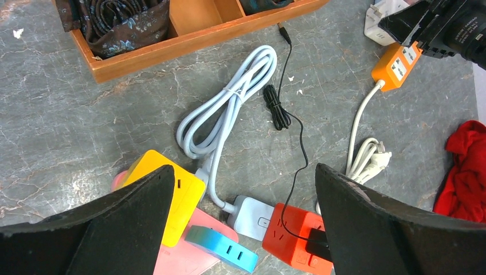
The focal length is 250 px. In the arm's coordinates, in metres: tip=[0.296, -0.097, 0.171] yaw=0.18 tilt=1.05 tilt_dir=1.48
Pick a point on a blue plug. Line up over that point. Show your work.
Blue plug: pixel (210, 240)
Going straight down, the gripper lands at: (185, 167)
Offset right in the image ≈ 0.004 m
Offset up in the image ≈ -0.063 m
Image right, in the arm's axes = (cos(yaw), sin(yaw)) = (cos(0.18), sin(0.18)) = (0.984, 0.179)
Image up, in the arm's axes = (-sin(yaw), cos(yaw)) = (-0.179, 0.984)
Move = offset right × image right + offset up × image up = 0.004 × (0.984, 0.179) + (-0.063) × (-0.179, 0.984) = (0.015, -0.061) m
Goal = tip + move = (0.296, -0.097) + (0.015, -0.061) = (0.311, -0.158) m
Length of the move = √(0.015² + (-0.061)²) = 0.063 m
Already lined up (within 0.02 m)? 0.063 ≥ 0.02, so no
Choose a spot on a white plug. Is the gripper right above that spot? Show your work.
White plug: pixel (372, 30)
Going straight down, the gripper lands at: (185, 167)
Offset right in the image ≈ 0.324 m
Offset up in the image ≈ 0.243 m
Image right, in the arm's axes = (cos(yaw), sin(yaw)) = (cos(0.18), sin(0.18)) = (0.984, 0.179)
Image up, in the arm's axes = (-sin(yaw), cos(yaw)) = (-0.179, 0.984)
Move = offset right × image right + offset up × image up = 0.324 × (0.984, 0.179) + 0.243 × (-0.179, 0.984) = (0.275, 0.297) m
Goal = tip + move = (0.296, -0.097) + (0.275, 0.297) = (0.571, 0.200) m
Length of the move = √(0.275² + 0.297²) = 0.405 m
Lined up (within 0.02 m)? 0.405 ≥ 0.02, so no
